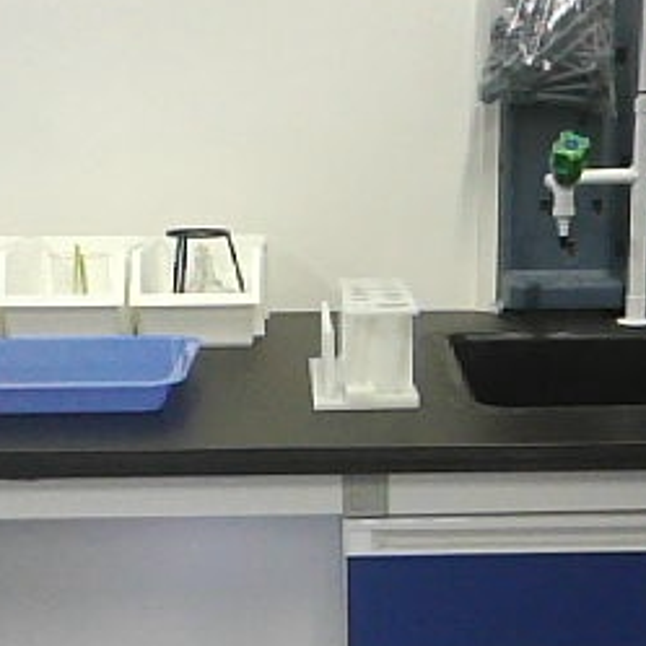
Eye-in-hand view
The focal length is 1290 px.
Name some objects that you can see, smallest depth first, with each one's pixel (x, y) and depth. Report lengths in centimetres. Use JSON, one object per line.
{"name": "white plastic holder", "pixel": [367, 364], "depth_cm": 121.2}
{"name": "white plastic bin", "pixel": [214, 310], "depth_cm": 150.4}

